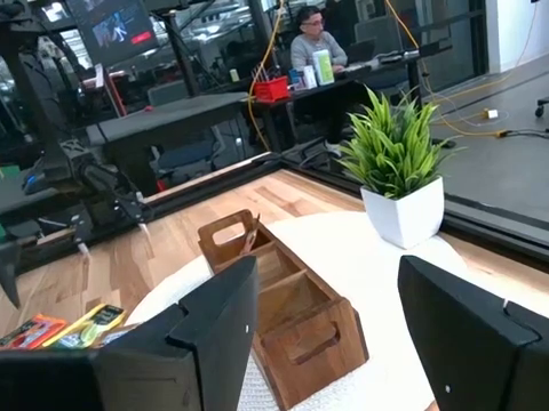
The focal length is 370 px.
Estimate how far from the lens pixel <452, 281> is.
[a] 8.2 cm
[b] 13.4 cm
a

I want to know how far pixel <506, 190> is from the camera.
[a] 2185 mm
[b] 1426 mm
a

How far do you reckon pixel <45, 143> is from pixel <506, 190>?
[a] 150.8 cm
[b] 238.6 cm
b

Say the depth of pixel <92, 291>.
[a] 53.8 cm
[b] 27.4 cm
a

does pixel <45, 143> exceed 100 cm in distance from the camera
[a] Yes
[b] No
b

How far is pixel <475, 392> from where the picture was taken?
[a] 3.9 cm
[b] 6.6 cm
b

